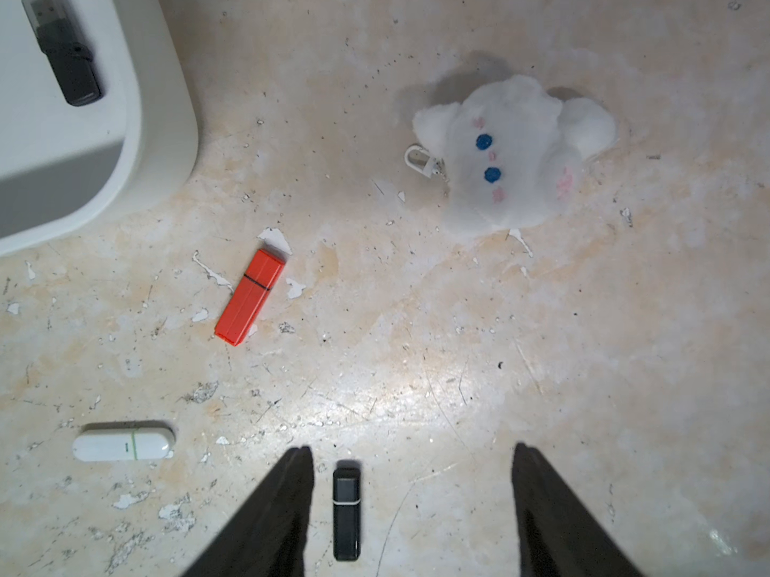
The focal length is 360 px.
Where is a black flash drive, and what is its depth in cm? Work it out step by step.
Pixel: (348, 475)
Endpoints: (346, 467), (346, 560)
Size in pixels = 560 − 467 = 93 px
Physical size ≈ 5.8 cm
Distance = focal length × physical size ÷ size in pixels = 360 × 5.8 ÷ 93 = 22.5 cm
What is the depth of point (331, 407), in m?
0.23
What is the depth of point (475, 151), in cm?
16.9
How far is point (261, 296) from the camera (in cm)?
20.9
